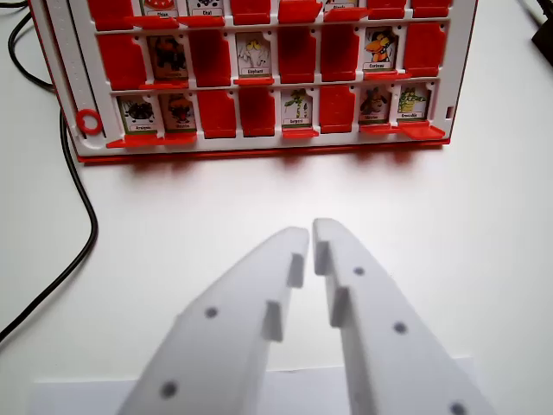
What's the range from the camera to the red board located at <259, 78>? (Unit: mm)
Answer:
Maybe 224 mm.
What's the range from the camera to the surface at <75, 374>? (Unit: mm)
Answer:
Maybe 194 mm.
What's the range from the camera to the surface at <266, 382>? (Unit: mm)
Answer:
Maybe 193 mm.
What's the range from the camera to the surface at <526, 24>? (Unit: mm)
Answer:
Maybe 319 mm.
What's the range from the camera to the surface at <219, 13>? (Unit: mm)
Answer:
Maybe 205 mm.
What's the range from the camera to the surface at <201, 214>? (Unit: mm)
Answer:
Maybe 236 mm.
